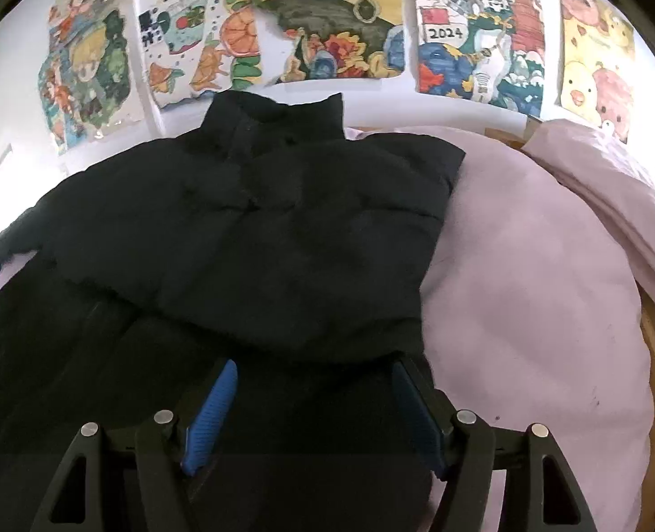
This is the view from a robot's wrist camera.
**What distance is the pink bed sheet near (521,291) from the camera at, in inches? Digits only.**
5.7

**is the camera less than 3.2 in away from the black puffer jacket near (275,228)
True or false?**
false

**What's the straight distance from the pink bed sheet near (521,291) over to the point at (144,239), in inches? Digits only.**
11.5

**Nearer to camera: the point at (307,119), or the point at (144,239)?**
point at (144,239)

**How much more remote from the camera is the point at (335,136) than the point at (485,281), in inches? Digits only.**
5.9

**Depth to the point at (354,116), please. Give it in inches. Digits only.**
18.1

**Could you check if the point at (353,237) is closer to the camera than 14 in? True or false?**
true

